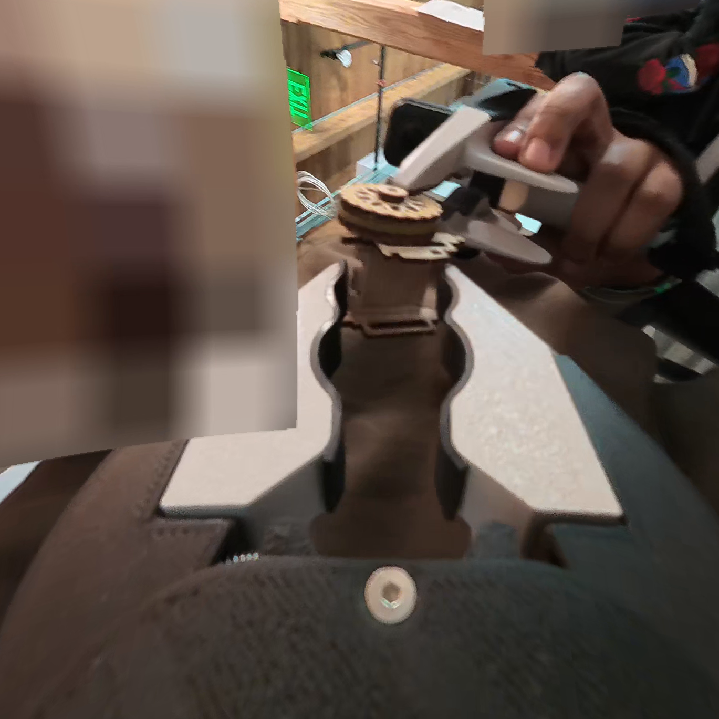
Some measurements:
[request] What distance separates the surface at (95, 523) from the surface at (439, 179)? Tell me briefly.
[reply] 14.0cm
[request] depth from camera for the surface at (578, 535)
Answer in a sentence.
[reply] The surface at (578, 535) sits about 6.1cm away.
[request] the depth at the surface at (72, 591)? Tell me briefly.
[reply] About 6.1cm.
